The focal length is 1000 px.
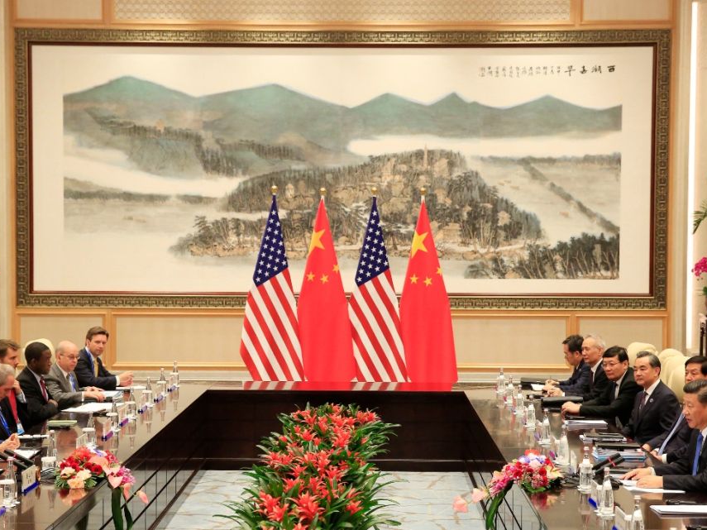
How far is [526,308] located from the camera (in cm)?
1111

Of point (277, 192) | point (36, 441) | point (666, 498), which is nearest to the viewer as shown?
point (666, 498)

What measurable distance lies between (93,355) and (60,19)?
4.77 meters

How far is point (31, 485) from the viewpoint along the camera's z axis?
428 cm

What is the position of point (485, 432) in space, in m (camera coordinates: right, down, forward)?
(0.80, 1.02, 6.09)

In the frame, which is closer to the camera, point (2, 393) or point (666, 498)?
point (666, 498)

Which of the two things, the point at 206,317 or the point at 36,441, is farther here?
the point at 206,317

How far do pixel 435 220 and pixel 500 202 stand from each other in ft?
2.46

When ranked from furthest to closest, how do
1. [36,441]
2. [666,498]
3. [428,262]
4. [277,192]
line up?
[277,192] → [428,262] → [36,441] → [666,498]

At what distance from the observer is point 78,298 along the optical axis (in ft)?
36.2

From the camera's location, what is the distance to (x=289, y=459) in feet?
15.4

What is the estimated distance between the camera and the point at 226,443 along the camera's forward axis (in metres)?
7.57

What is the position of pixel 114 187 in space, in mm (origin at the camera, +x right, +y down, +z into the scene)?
(-2662, -866, 11081)

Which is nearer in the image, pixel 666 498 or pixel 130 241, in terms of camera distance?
pixel 666 498

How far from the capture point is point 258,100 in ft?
36.4

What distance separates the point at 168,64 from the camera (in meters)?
11.1

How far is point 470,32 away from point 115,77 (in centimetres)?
396

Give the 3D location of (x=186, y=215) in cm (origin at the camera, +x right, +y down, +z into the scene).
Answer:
(-187, -55, 1113)

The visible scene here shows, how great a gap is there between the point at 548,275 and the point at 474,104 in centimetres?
207

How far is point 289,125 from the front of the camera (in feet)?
36.4

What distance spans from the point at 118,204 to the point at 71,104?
48.0 inches

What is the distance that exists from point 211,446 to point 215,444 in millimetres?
38

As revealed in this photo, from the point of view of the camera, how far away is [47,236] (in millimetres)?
11038
